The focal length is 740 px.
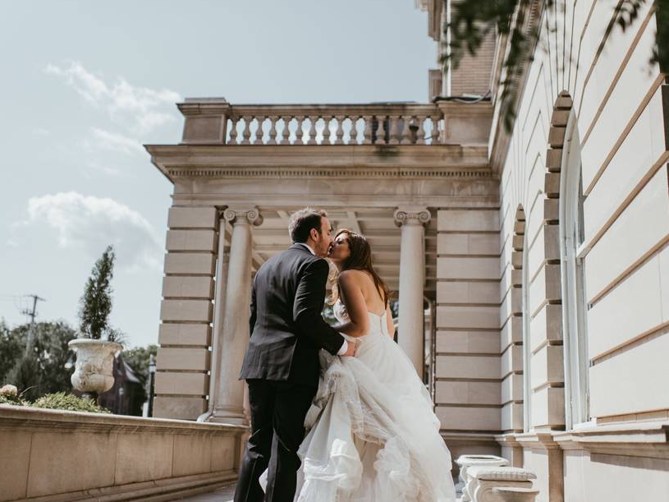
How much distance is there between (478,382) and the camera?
15.3 metres

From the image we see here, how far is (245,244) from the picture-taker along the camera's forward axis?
16.6 metres

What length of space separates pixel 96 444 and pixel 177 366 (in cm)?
868

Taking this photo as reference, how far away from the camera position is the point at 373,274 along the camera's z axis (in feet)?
18.6

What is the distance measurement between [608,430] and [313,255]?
2322 mm

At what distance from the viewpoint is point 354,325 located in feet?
17.9

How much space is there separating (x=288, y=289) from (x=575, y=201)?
4617 mm

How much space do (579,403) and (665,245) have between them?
4116 mm

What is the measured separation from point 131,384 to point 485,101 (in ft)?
179

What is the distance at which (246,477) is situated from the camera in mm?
5006

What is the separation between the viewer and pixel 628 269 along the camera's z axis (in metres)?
5.13

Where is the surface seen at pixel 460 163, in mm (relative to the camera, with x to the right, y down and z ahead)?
(2757, -1911, 16151)

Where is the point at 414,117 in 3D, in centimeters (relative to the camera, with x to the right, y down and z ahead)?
(185, -306, 1694)

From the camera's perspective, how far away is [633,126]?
201 inches

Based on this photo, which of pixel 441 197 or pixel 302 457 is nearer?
pixel 302 457

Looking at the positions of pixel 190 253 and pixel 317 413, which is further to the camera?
pixel 190 253

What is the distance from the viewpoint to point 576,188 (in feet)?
27.5

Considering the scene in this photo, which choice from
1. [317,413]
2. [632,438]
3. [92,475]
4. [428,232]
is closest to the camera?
[632,438]

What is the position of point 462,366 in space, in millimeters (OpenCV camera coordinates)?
(2682, 2423, 15405)

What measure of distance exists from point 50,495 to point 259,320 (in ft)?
8.93

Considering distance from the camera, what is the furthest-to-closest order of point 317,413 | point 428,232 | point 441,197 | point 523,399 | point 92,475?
point 428,232, point 441,197, point 523,399, point 92,475, point 317,413

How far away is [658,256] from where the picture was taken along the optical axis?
4.52 m

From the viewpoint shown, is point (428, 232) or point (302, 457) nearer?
point (302, 457)
